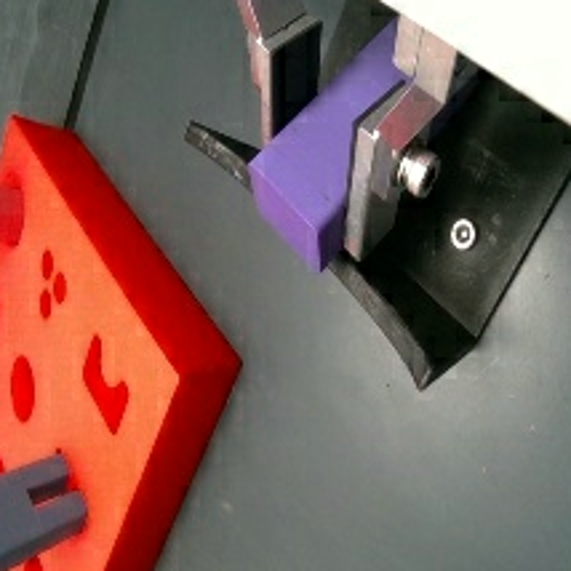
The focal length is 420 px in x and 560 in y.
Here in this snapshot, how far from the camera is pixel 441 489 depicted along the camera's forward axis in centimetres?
18.9

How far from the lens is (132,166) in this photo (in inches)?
12.34

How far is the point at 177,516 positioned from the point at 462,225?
233 millimetres

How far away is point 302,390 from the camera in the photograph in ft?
0.756

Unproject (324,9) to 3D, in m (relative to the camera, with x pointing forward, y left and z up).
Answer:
(0.221, -0.021, 0.111)

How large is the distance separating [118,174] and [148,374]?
14.8 centimetres

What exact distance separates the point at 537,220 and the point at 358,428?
10.9cm

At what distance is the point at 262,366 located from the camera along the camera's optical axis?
0.807 ft

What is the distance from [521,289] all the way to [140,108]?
26.6 centimetres

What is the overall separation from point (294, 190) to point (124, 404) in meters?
0.180

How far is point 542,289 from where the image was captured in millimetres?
165

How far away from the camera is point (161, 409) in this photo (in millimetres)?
221

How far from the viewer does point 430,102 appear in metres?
0.106

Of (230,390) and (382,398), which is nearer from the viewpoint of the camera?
(382,398)

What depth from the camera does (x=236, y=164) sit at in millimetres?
173

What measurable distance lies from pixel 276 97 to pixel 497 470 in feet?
0.482

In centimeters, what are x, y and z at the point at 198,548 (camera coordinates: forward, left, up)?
(27.7, 5.7, -12.9)

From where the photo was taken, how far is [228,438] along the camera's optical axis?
0.262 m

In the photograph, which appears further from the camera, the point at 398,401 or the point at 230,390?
the point at 230,390

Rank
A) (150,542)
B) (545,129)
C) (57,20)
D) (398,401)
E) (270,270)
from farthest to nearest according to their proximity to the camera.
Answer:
(57,20) > (150,542) > (270,270) > (398,401) > (545,129)

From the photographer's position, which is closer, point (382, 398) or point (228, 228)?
point (382, 398)

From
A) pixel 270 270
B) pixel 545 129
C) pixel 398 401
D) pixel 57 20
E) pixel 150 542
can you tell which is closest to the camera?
pixel 545 129

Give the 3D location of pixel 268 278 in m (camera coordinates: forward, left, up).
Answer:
(0.243, 0.010, 0.003)
